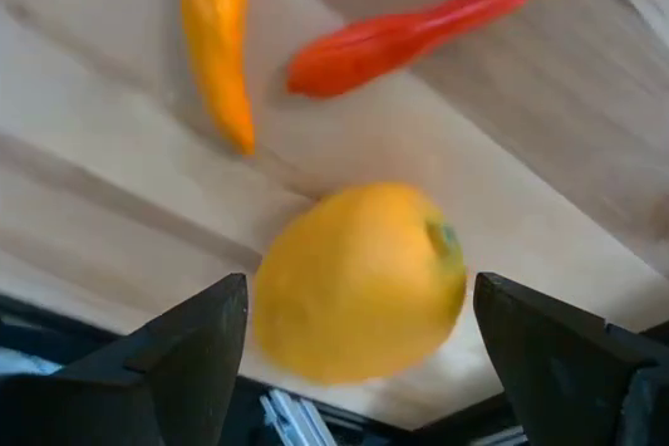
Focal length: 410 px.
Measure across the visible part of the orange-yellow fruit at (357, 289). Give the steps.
Real size ≈ 5.7 cm
Opposite edges: (338, 193), (374, 375)
Apparent size = √((374 - 338)² + (375 - 193)²) = 186 px
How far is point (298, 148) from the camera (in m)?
0.124
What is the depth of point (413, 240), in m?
0.111
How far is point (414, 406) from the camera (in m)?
0.241
